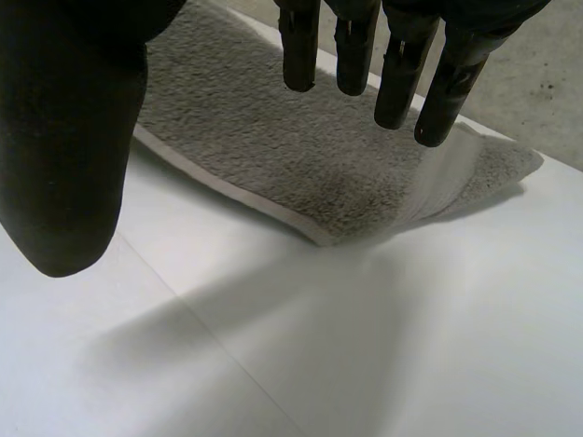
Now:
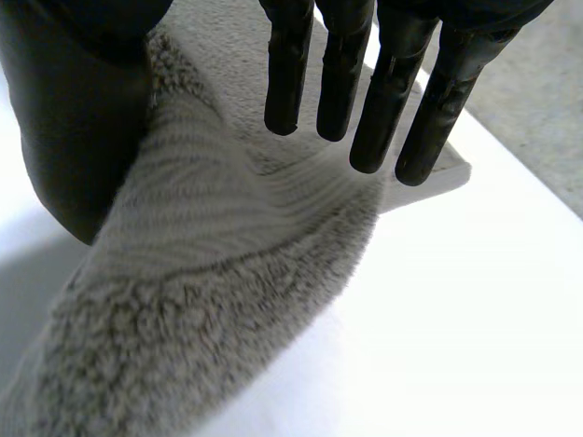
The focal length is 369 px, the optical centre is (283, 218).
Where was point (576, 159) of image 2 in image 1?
out of view
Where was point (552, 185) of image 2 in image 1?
out of view
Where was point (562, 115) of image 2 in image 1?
out of view
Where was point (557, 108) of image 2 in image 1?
out of view
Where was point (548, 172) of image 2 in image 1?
out of view
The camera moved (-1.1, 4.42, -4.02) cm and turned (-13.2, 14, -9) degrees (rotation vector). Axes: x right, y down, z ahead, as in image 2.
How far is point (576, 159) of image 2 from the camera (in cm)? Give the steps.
Match in image 1: out of view, so can't triangulate
Estimated depth ~ 53.5 cm
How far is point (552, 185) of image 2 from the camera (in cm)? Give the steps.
Match in image 1: out of view, so can't triangulate
Estimated depth ~ 56.2 cm
